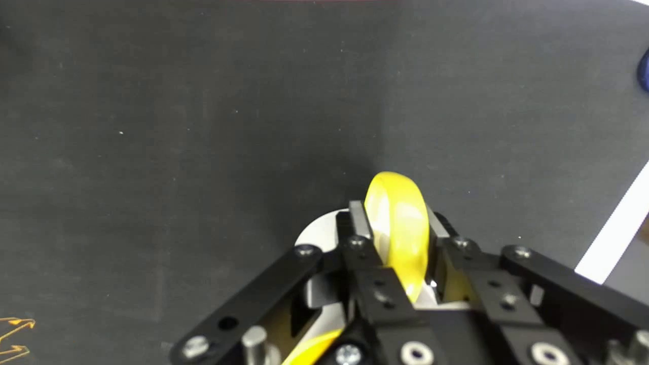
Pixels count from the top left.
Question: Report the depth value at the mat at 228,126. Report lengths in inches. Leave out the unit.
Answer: 7.7

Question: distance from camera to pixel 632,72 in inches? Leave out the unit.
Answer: 7.1

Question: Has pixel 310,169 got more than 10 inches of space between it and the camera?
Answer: No

